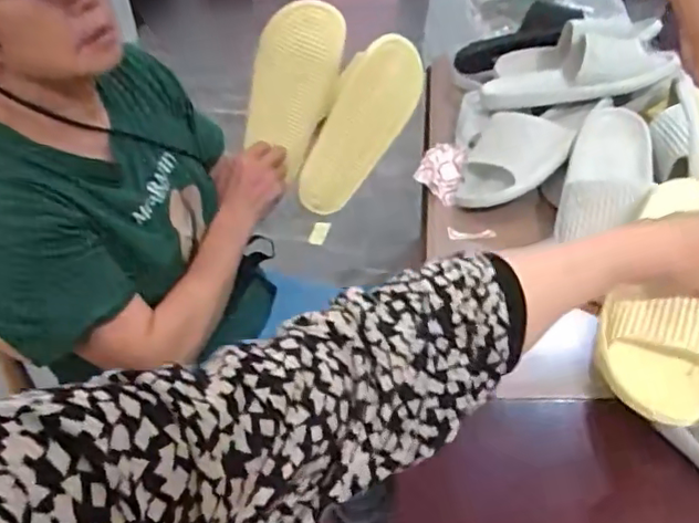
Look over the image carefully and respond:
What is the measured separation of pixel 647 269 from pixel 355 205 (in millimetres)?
1937

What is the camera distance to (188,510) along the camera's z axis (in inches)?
9.80

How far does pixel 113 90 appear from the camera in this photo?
0.88m

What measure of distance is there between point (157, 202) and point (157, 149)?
83 mm

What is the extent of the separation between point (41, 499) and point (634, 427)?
49.3 cm

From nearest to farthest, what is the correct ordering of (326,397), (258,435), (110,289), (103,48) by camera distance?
(258,435)
(326,397)
(103,48)
(110,289)

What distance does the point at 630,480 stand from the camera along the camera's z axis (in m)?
0.55

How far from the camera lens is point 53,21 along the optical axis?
654 mm

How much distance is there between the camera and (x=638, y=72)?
854mm

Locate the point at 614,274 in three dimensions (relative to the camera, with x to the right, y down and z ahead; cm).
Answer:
(19.0, 0.9, 44.7)

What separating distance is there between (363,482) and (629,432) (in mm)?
312

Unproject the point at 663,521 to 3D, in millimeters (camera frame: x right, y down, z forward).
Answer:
(269, 222, 525)

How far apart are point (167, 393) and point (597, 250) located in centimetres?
30.3

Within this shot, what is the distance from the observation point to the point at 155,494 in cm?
23.9

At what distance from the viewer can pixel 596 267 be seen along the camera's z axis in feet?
1.43

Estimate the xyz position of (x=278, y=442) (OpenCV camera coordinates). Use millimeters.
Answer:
(-30, 78, 279)

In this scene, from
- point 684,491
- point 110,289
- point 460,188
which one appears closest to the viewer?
point 684,491

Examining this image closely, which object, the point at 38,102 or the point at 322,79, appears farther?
the point at 322,79

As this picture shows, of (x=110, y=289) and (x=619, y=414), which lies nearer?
(x=619, y=414)

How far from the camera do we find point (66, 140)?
77.5cm

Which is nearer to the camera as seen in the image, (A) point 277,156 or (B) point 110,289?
(B) point 110,289

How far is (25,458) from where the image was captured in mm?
211

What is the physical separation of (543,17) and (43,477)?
41.80 inches
